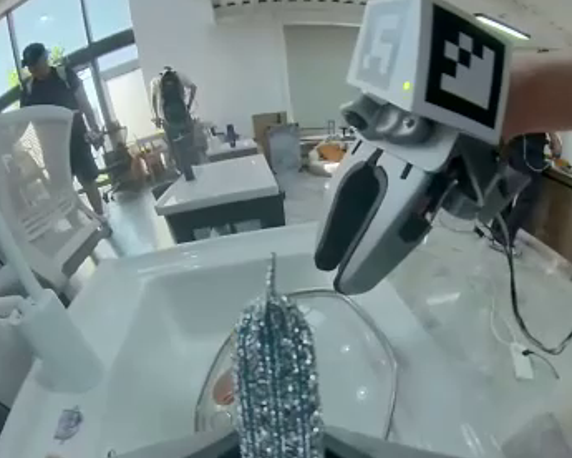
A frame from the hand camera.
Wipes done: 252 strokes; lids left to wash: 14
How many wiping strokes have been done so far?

252 strokes

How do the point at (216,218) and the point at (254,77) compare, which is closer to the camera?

Between the point at (216,218) and the point at (254,77), the lens is nearest to the point at (216,218).

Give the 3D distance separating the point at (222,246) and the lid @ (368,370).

The distance of the point at (222,246) from the lid @ (368,370) is about 0.320 metres.

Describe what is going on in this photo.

A glittery silver object that looks like a scrubber is held up in front of the camera, over a sink with a clear round lid in it. Another gripper with a square patterned marker on it reaches in from the upper right. Behind them is a bright room with large windows, work tables and people.

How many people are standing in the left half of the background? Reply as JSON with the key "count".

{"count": 2}

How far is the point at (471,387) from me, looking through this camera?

The depth at the point at (471,387) is 0.161 metres.

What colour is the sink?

White

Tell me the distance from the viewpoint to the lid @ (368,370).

The depth of the lid @ (368,370) is 0.220 metres.

